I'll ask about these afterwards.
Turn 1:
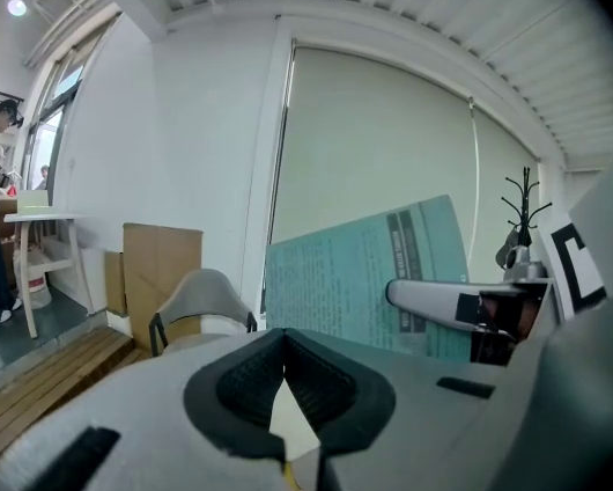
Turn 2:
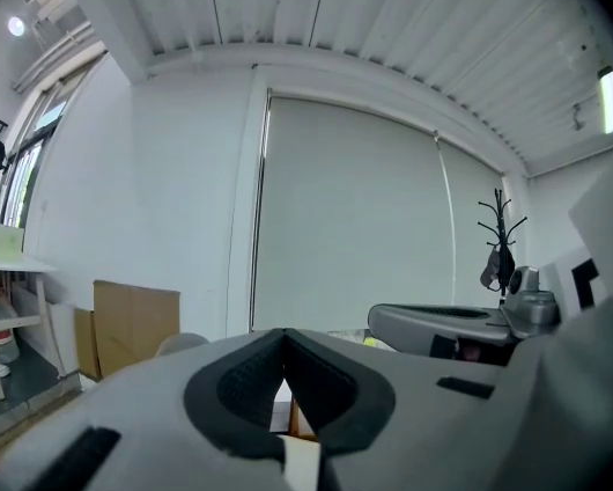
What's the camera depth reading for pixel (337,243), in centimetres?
The depth of pixel (337,243) is 116.6 cm.
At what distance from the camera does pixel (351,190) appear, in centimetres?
The range from the camera to pixel (351,190) is 122.6 cm.
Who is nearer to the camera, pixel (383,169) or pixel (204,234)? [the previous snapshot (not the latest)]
Of pixel (383,169) and pixel (204,234), nearest the camera position is pixel (204,234).
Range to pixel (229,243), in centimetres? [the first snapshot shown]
Along the camera's viewing axis, pixel (229,243) is 92.1 cm out.
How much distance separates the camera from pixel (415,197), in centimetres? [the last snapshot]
The camera's distance to pixel (415,197) comes out to 135.5 cm.
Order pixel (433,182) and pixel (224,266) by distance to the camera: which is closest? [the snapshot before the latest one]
Between pixel (433,182) and pixel (224,266), the lens is nearest to pixel (224,266).
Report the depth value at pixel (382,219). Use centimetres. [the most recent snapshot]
The depth of pixel (382,219) is 126.0 cm.
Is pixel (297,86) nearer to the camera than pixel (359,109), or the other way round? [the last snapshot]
Pixel (359,109) and pixel (297,86) differ in depth, and the closer of them is pixel (297,86).
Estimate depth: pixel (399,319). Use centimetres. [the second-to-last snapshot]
The camera is separated from pixel (399,319) by 15.6 cm.
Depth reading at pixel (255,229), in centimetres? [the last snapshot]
The depth of pixel (255,229) is 105.4 cm.
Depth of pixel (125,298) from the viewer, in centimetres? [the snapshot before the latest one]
The z-distance from the camera to pixel (125,298) is 84.0 cm.
